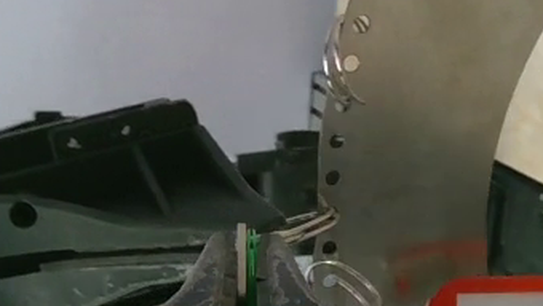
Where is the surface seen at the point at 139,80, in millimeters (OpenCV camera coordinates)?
(-146, -81, 765)

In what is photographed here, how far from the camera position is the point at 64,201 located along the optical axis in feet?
0.653

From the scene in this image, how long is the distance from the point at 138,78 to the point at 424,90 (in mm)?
617

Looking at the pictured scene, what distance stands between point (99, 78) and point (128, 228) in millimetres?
597

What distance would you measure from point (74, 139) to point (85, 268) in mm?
51

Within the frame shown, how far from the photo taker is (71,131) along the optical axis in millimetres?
228

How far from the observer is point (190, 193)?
0.209 metres

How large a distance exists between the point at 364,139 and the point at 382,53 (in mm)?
23

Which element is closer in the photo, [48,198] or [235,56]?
[48,198]

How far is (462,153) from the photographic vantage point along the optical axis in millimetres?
186

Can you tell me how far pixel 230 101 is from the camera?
31.41 inches

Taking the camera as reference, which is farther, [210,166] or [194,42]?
[194,42]

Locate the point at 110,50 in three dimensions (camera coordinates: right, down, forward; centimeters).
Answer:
(-17.4, -11.2, 74.9)

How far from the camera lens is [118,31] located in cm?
74.6

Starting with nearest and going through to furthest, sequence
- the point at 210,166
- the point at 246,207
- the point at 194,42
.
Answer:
1. the point at 246,207
2. the point at 210,166
3. the point at 194,42

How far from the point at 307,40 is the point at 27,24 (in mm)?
307

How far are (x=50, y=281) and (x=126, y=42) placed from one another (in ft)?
1.901

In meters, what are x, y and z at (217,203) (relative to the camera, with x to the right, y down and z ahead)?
(-0.015, 0.014, 0.194)

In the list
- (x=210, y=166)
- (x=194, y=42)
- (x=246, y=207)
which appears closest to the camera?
(x=246, y=207)

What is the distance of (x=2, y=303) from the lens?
8.19 inches

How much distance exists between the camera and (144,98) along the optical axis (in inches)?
30.38

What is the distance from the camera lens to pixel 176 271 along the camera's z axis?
0.182 m

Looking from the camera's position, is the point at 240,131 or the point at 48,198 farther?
the point at 240,131
